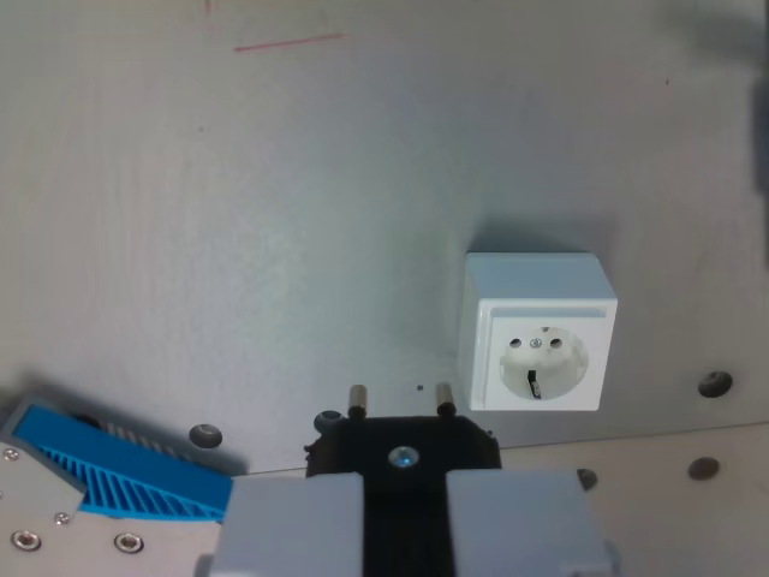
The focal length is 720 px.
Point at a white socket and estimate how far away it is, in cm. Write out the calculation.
Location: (537, 311)
Opposite edges: (537, 254), (537, 409)
Span in pixels = 409 - 254 = 155 px
Actual span ≈ 7.4 cm
Depth = focal length * actual span / span in pixels = 720 * 7.4 / 155 = 34.4 cm
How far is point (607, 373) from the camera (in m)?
0.39
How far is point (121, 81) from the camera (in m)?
0.32
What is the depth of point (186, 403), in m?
0.40
